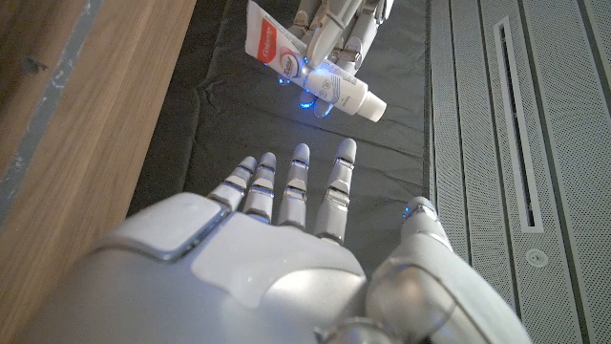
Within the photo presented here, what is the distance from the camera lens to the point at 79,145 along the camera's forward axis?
0.852 ft

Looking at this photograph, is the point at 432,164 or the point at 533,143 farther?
the point at 432,164

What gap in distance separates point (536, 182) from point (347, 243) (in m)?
1.12

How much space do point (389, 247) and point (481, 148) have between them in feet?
3.52

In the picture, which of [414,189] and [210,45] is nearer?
[210,45]

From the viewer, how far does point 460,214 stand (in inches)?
50.70

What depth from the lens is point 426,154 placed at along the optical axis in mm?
809

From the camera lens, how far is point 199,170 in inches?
19.46

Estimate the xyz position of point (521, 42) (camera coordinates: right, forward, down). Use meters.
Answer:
(1.292, 1.293, -0.771)

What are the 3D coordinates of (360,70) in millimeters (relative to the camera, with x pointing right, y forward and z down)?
(179, 745, -354)

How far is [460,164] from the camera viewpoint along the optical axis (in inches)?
53.74

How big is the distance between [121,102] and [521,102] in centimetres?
175.8

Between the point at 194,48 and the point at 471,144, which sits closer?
the point at 194,48

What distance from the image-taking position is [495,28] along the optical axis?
4.717 feet

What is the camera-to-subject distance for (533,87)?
3.880 ft

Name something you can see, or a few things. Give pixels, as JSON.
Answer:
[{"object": "white cap", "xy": [375, 108]}]

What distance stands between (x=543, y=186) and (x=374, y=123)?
99.3 centimetres

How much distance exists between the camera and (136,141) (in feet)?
1.30
